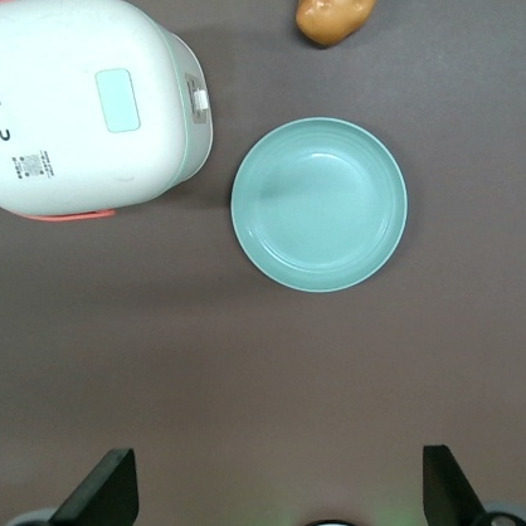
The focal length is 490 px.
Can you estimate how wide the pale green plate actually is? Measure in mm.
199 millimetres

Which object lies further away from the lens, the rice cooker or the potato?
the potato

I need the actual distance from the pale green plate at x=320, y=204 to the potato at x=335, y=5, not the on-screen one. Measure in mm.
205 millimetres

